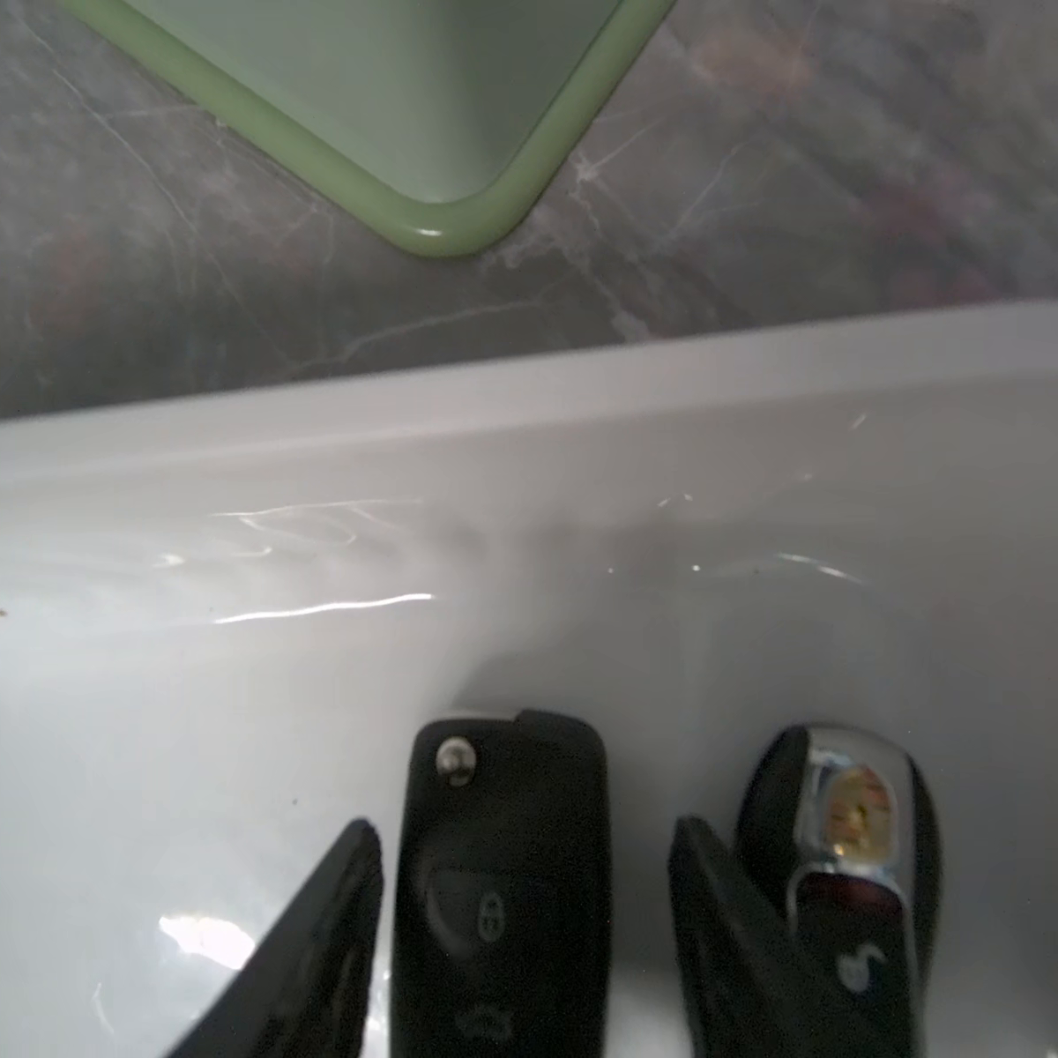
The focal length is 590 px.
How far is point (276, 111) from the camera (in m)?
0.128
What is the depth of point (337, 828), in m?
0.108
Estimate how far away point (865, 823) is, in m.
0.087
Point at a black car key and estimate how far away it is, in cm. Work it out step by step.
Position in the image: (503, 879)
Opposite edges: (396, 884), (610, 884)
Size in pixels = 610 - 396 = 214 px
Physical size ≈ 3.2 cm
Distance from the camera = focal length · physical size / size in pixels = 590 · 3.2 / 214 = 8.8 cm
